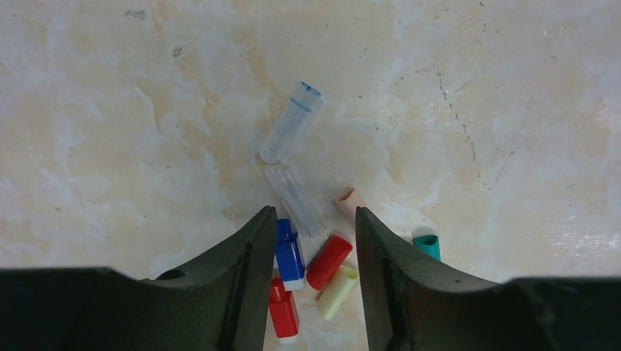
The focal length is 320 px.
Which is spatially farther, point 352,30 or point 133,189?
point 133,189

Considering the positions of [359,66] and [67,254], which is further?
[67,254]

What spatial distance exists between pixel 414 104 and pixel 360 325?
0.437ft

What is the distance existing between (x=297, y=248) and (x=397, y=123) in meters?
0.084

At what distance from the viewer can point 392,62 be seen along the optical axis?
154 millimetres

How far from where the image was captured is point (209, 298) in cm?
5.9

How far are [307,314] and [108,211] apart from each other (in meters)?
0.131

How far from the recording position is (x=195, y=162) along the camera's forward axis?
0.558 ft

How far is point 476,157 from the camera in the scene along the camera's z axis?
16.4 centimetres

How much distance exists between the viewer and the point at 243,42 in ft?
0.505

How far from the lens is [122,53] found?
15.7 centimetres

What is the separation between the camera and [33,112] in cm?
16.6

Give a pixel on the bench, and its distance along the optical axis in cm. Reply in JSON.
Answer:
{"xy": [513, 110], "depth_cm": 15.7}

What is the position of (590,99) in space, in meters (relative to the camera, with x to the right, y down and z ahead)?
(0.136, -0.037, 0.155)

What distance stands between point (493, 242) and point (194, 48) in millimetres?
189

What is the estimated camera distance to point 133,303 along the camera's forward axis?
41 millimetres

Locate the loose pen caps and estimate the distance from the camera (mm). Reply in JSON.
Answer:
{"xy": [327, 262], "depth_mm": 173}

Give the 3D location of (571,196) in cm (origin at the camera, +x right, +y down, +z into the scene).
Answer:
(13.7, 1.1, 16.7)
